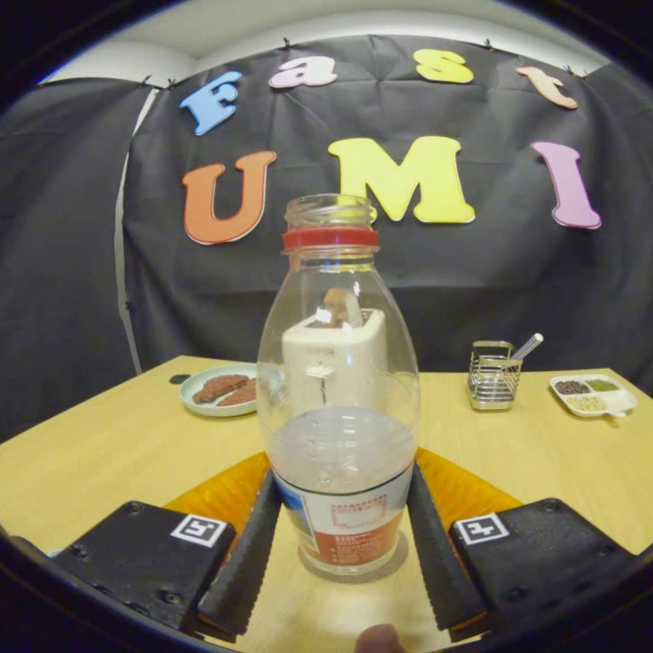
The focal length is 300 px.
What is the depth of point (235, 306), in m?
0.776
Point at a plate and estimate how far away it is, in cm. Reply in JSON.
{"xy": [246, 368], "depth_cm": 61.8}
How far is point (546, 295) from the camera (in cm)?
57.7
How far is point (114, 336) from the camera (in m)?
0.830
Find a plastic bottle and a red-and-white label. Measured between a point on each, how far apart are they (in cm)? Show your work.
Plastic bottle: at (338, 393), depth ≈ 9.6 cm
Red-and-white label: at (346, 522), depth ≈ 10.2 cm
Difference in the image plane ≈ 6.8 cm
Depth difference = 10.2 − 9.6 = 0.6 cm
Straight-line distance = √(difference in the image plane² + depth difference²) = √(6.8² + 0.6²) = 6.8 cm
